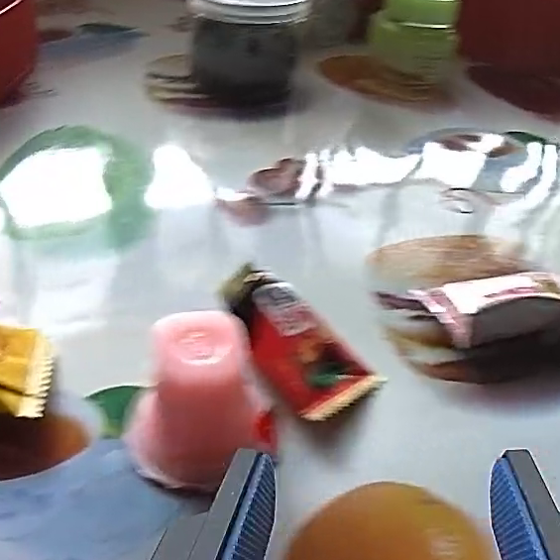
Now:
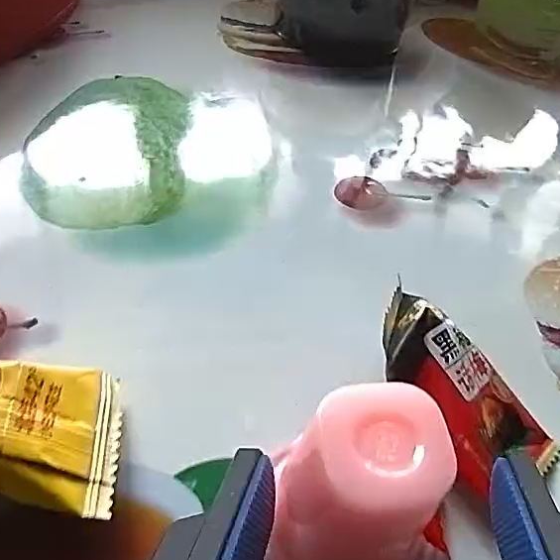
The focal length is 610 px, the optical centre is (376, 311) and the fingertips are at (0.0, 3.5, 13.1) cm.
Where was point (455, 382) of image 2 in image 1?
[274, 323]
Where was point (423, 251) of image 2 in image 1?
[284, 243]
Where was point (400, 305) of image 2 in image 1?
[244, 274]
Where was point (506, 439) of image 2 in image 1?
[324, 367]
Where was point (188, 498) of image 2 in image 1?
[97, 411]
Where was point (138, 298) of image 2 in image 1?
[70, 286]
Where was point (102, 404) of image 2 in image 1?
[38, 349]
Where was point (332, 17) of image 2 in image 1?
[231, 66]
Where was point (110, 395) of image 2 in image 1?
[45, 345]
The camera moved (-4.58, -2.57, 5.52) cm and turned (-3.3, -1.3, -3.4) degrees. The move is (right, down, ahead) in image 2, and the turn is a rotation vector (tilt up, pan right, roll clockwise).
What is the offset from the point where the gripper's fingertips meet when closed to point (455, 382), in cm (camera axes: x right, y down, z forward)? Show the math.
Same point in image 1: (274, 323)
Lens distortion: small
Corrected for the turn = (274, 323) rotated by (3.3, 1.3, 3.4) degrees = (289, 282)
Parallax in x = 289 - 455 = -166 px
Pixels from centre = 289 - 376 = -87 px
Depth = (focal length * move right - pixels from centre * move ahead) / parallax = (610 * (-4.58) - (-87) * 5.52) / (-166) = (-2793.8 - (-480.24)) / (-166) = -2313.56 / (-166) = 13.9 cm
Right of the camera = (x - centre x) * depth / focal length = (455 - 376) * 13.9 / 610 = 1.8 cm
Down from the camera = (y - centre y) * depth / focal length = (382 - 311) * 13.9 / 610 = 1.6 cm
Offset = (right, down, depth) - fingertips = (1.8, 1.6, 13.9) - (0.0, 3.5, 13.1) = (1.8, -1.9, 0.8) cm
If I closed now, would that point be between the fingertips? maybe
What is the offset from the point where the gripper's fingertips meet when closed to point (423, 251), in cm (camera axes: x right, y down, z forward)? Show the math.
Same point in image 1: (284, 243)
Lens distortion: small
Corrected for the turn = (284, 243) rotated by (3.3, 1.3, 3.4) degrees = (303, 202)
Parallax in x = 303 - 423 = -120 px
Pixels from centre = 303 - 376 = -73 px
Depth = (focal length * move right - pixels from centre * move ahead) / parallax = (610 * (-4.58) - (-73) * 5.52) / (-120) = (-2793.8 - (-402.96)) / (-120) = -2390.84 / (-120) = 19.9 cm
Right of the camera = (x - centre x) * depth / focal length = (423 - 376) * 19.9 / 610 = 1.5 cm
Down from the camera = (y - centre y) * depth / focal length = (251 - 311) * 19.9 / 610 = -2.0 cm
Offset = (right, down, depth) - fingertips = (1.5, -2.0, 19.9) - (0.0, 3.5, 13.1) = (1.5, -5.5, 6.8) cm
If I closed now, would that point be between the fingertips? no
